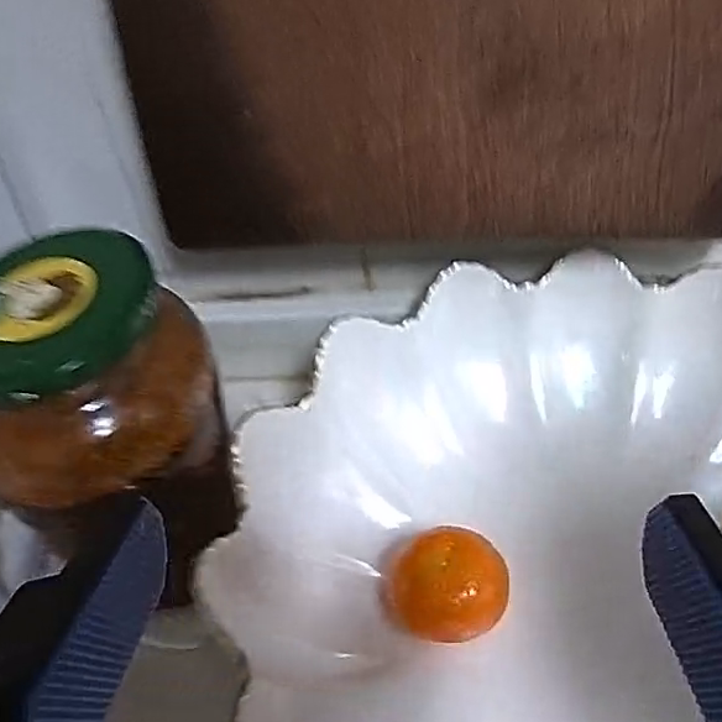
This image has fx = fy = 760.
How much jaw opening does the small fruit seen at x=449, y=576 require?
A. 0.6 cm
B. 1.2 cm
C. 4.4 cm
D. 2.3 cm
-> C. 4.4 cm
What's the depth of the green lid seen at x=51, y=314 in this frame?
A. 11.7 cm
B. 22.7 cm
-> B. 22.7 cm
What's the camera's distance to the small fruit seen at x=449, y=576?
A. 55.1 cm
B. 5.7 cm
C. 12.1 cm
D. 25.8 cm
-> D. 25.8 cm
